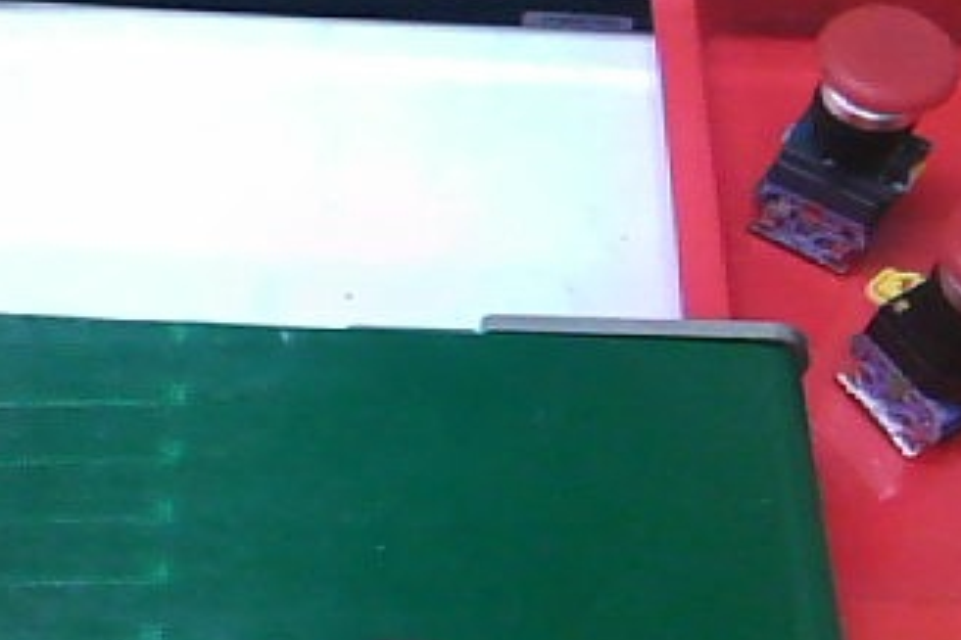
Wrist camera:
Input: What width must the gripper clear to close on the red button located at x=886, y=60?
A) 3.6 cm B) 6.9 cm
Output: A)
